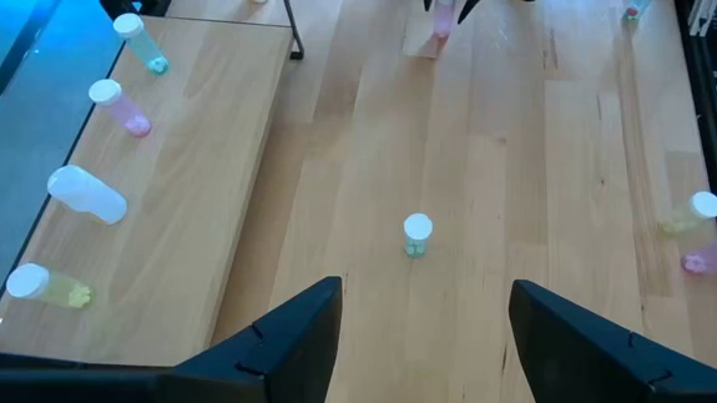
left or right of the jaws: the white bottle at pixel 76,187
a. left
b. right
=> a. left
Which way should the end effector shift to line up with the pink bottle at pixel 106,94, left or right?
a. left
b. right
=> a. left
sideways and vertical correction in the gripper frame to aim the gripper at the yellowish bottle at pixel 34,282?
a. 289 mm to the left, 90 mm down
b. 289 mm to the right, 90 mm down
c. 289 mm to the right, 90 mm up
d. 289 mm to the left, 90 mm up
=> a. 289 mm to the left, 90 mm down
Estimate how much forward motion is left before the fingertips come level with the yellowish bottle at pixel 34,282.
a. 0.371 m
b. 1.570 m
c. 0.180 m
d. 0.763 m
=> c. 0.180 m
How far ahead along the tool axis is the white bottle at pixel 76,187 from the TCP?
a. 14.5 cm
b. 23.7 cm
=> b. 23.7 cm
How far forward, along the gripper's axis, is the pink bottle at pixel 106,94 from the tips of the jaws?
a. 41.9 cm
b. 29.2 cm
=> b. 29.2 cm
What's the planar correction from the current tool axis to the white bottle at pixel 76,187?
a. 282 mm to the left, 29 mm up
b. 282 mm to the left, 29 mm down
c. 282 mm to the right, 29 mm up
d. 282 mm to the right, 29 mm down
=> b. 282 mm to the left, 29 mm down
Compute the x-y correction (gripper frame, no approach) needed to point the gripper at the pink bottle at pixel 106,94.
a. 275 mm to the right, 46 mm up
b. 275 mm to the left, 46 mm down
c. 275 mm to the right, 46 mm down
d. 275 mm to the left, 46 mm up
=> d. 275 mm to the left, 46 mm up
